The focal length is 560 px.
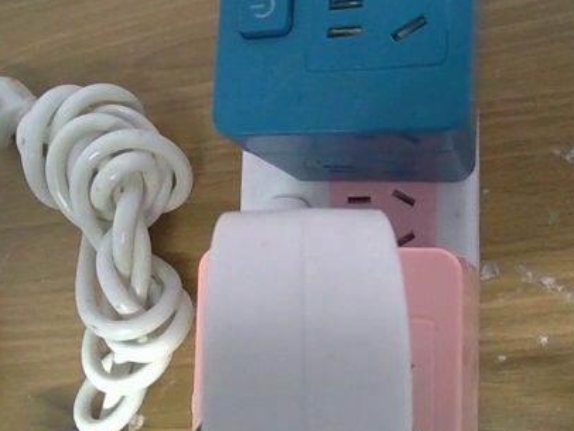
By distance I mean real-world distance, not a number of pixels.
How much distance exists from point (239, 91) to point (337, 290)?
0.080 metres

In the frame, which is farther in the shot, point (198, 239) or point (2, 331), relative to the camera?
point (2, 331)

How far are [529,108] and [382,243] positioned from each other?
0.152 m

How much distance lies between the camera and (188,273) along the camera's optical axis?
228 mm

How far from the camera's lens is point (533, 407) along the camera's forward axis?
0.179 meters

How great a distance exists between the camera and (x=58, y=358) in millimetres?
244

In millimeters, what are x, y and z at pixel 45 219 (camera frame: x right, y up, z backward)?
(-110, -2, -256)

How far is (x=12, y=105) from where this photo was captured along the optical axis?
0.241 meters

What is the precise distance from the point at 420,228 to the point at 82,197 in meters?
0.120

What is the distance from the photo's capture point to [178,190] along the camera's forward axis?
218mm

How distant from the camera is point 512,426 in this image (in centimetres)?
18.1

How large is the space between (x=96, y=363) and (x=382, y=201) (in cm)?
12.2

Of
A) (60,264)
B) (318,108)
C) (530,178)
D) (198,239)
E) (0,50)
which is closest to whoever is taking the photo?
(318,108)

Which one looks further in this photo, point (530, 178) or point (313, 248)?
point (530, 178)

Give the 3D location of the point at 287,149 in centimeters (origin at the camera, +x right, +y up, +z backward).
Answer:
(0.0, 1.6, -13.8)

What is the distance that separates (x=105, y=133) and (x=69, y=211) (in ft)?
0.105

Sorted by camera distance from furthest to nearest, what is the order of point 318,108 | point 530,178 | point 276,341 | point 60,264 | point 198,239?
point 60,264 > point 198,239 > point 530,178 > point 318,108 > point 276,341

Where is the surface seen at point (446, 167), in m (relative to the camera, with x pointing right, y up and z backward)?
(0.042, 0.013, -0.147)

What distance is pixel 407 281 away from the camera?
0.362 ft

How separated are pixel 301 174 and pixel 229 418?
0.121m

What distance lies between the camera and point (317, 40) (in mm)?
125

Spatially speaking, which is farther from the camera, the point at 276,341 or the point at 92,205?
the point at 92,205

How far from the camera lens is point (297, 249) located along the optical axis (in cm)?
6.4
